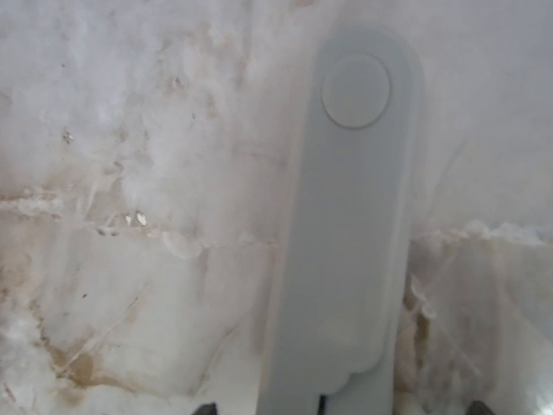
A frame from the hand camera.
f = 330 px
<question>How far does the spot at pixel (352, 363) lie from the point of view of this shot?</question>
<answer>About 0.074 meters from the camera.</answer>
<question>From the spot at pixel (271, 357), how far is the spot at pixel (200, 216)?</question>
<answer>Best guess: 0.059 meters.</answer>
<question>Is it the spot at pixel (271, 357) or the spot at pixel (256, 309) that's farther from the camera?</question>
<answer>The spot at pixel (256, 309), by depth.</answer>
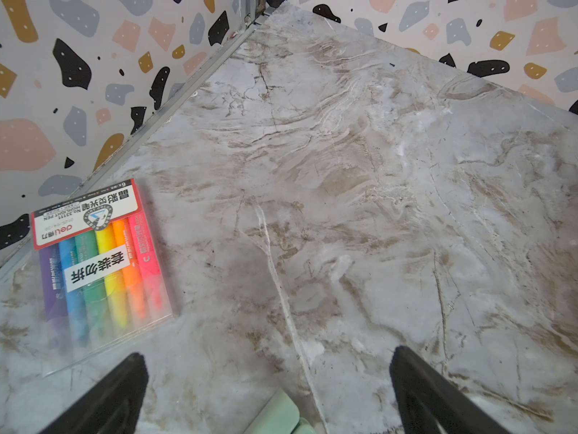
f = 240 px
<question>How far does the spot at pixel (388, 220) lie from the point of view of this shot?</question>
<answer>About 0.261 meters from the camera.</answer>
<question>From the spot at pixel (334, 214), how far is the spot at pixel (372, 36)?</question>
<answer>Best guess: 0.317 meters.</answer>
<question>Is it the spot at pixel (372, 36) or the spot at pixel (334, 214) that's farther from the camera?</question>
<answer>The spot at pixel (372, 36), by depth.</answer>
